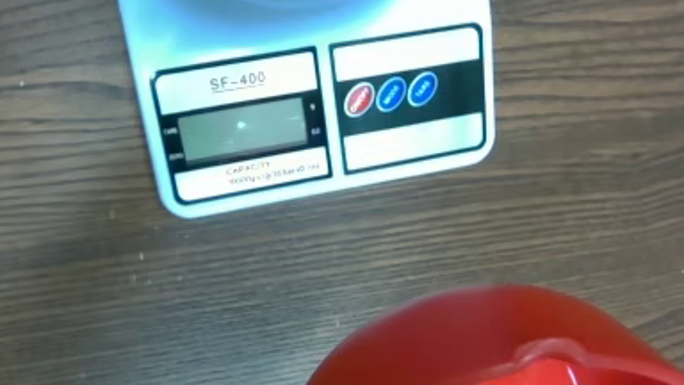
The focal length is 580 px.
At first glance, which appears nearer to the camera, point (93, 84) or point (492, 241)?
point (93, 84)

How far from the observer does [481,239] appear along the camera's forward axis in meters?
0.29

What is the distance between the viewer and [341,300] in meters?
0.28

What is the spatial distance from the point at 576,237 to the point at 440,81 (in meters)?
0.12

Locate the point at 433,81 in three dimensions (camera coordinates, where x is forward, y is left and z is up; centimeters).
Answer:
(25.6, -3.9, 4.8)

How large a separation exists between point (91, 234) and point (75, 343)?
0.05 meters

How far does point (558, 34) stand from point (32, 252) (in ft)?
0.86

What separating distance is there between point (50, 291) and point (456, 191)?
0.633 feet

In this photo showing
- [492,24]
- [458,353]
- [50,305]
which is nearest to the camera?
[458,353]

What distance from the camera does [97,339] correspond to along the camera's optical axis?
0.25m

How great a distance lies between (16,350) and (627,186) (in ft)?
1.01

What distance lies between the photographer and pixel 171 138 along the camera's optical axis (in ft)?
0.76

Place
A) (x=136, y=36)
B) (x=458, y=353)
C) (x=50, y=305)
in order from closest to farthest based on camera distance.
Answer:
1. (x=458, y=353)
2. (x=136, y=36)
3. (x=50, y=305)

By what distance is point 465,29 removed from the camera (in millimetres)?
254

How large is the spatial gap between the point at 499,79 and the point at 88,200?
198mm

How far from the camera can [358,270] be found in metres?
0.28

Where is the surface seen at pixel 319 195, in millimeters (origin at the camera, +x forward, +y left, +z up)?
(269, 11, -1)

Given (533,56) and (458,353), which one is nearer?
(458,353)

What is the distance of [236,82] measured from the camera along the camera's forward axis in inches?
9.19

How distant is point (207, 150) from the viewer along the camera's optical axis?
23.7 cm

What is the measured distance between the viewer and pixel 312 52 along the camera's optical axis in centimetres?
23.9

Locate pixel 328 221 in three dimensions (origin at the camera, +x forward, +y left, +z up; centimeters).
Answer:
(27.2, 0.7, -1.4)
